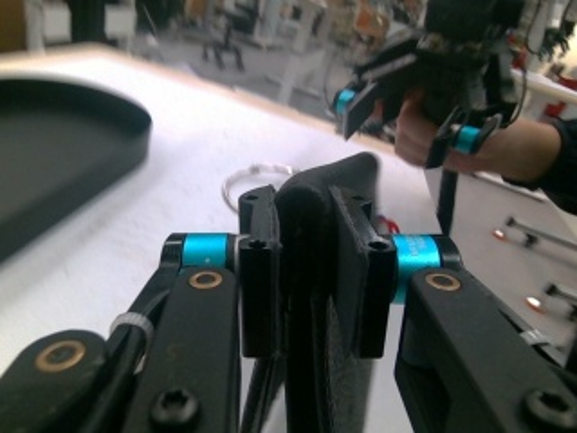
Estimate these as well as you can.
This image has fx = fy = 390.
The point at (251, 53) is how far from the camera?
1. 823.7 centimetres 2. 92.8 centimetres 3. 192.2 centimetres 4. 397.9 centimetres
4

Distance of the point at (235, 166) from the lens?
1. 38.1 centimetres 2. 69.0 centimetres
1

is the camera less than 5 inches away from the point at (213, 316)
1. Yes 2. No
1

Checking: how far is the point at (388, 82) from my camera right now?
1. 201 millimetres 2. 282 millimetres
2

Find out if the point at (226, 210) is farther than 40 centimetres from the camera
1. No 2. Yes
1

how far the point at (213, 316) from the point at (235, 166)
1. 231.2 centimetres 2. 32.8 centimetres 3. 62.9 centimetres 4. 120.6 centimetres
2

